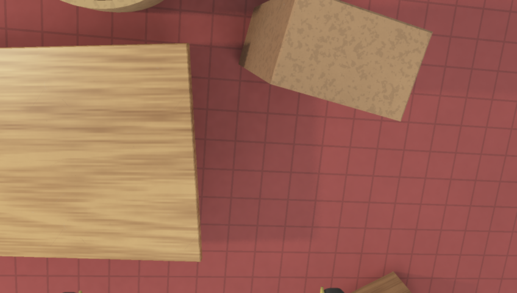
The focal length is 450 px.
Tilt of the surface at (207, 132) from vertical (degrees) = 90
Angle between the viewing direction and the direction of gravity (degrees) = 16
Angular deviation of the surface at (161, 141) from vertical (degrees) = 76
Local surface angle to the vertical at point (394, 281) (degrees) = 0
